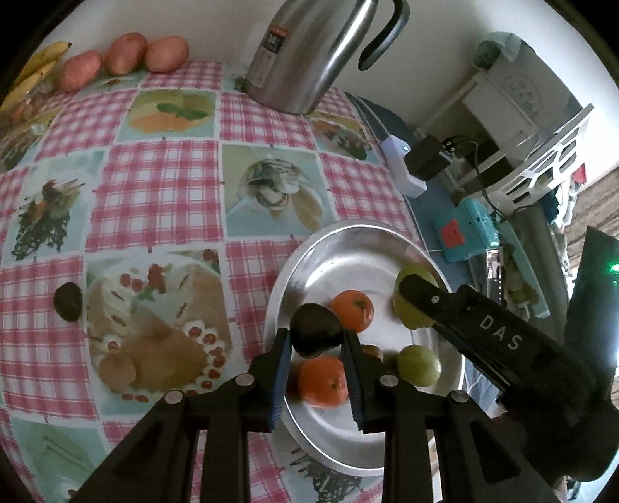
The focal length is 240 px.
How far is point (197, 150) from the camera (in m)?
0.195
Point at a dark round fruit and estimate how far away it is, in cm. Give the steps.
Position in the image: (317, 331)
Edge pixels: (302, 304), (325, 351)
Apparent size = √((325 − 302)² + (351 − 304)²) = 52 px
True size ≈ 2.7 cm
Depth = focal length × true size / apparent size = 240 × 2.7 / 52 = 12.5 cm
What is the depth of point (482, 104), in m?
0.353
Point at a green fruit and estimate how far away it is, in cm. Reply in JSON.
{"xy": [418, 364], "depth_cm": 18.9}
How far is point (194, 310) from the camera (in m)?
0.153
